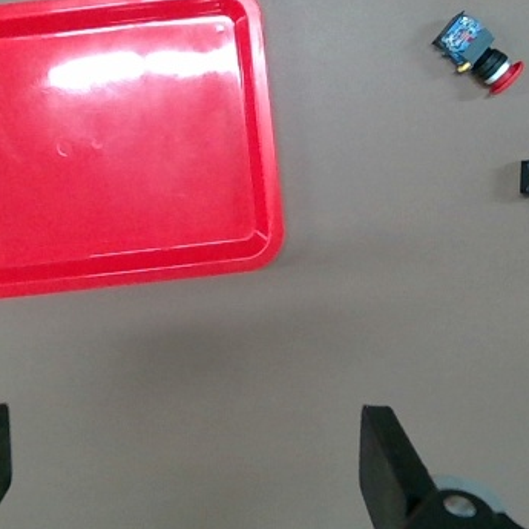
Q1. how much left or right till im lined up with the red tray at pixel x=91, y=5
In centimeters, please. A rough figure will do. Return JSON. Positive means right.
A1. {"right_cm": -11}

